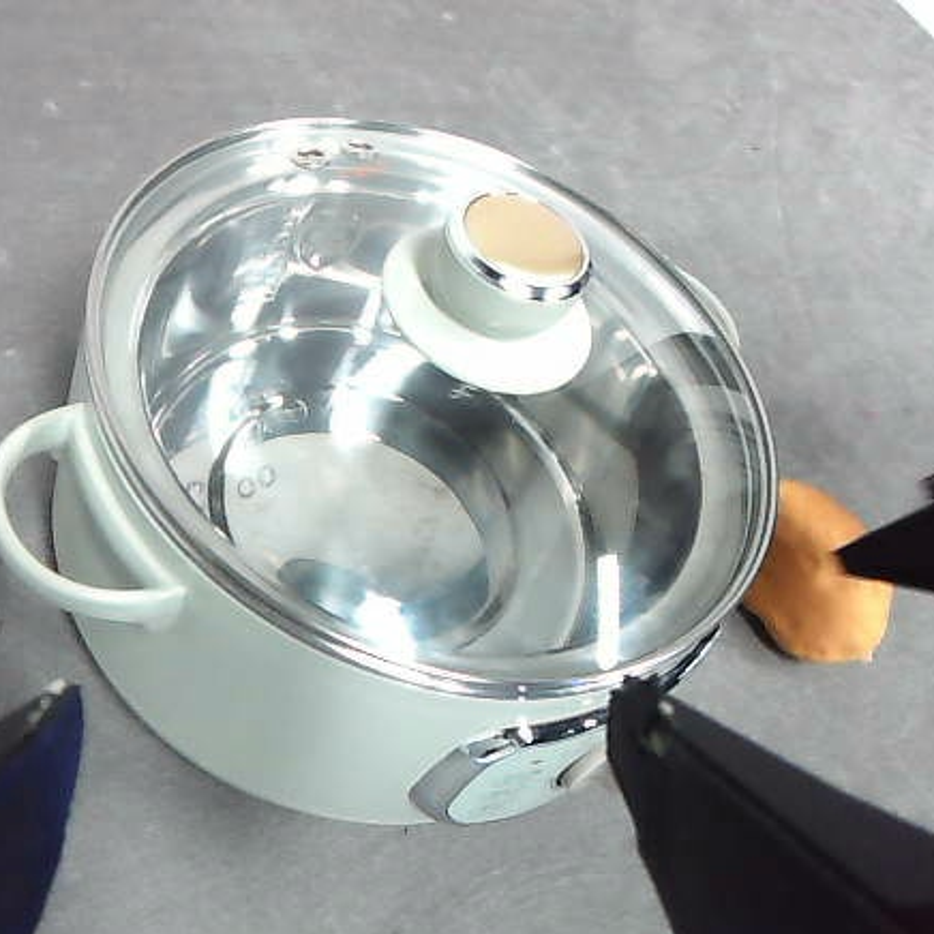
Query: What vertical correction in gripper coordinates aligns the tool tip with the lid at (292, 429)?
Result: 4.5 centimetres down.
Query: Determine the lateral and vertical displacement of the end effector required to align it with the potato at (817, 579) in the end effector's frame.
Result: 21.5 centimetres right; 11.3 centimetres down.
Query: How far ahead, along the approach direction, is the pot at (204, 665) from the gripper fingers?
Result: Roughly 14.3 centimetres.
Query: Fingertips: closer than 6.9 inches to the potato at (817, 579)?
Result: No.
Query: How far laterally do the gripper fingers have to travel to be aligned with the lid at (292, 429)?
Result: 2.5 centimetres left.
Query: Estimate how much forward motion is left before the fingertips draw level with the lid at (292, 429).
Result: Roughly 30.9 centimetres.
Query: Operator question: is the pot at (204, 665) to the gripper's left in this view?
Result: Yes.
